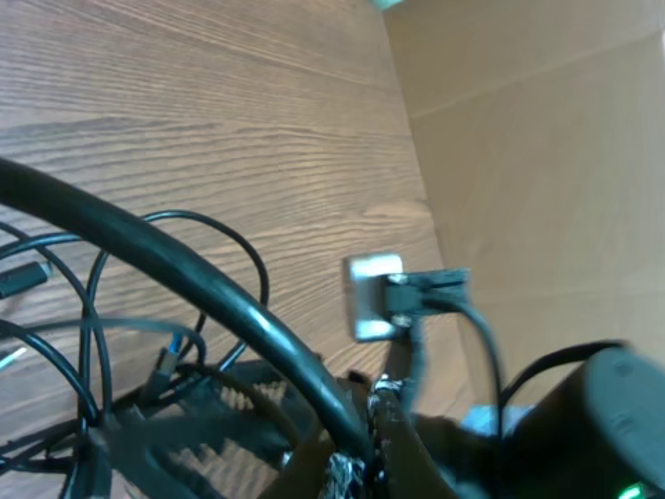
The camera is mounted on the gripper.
<question>Would you say the point at [110, 185] or the point at [588, 229] is farther from the camera?
A) the point at [588, 229]
B) the point at [110, 185]</question>
<answer>A) the point at [588, 229]</answer>
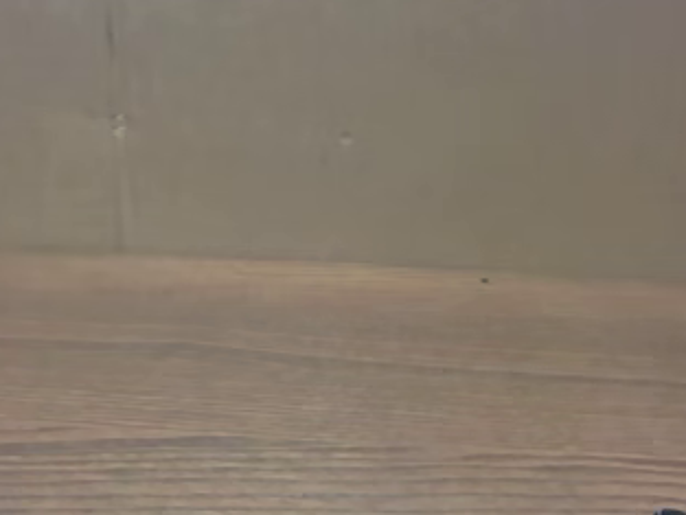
<question>Would you say the point at [169, 467] or the point at [581, 342] is farther from the camera?
A) the point at [169, 467]
B) the point at [581, 342]</question>
<answer>B) the point at [581, 342]</answer>
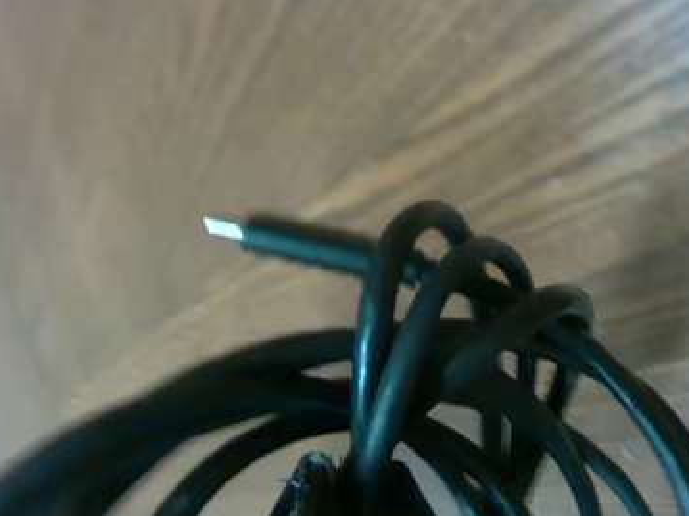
<question>Would you say the point at [106, 116] or the point at [315, 515] is farther from the camera?
A) the point at [315, 515]
B) the point at [106, 116]</question>
<answer>B) the point at [106, 116]</answer>
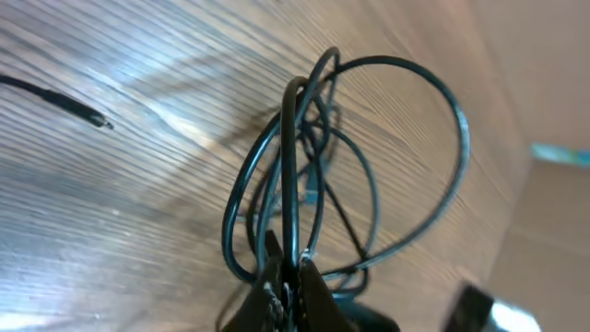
<question>Would you say the point at [112, 52] or the point at [303, 148] is farther from the camera?
A) the point at [112, 52]
B) the point at [303, 148]</question>
<answer>B) the point at [303, 148]</answer>
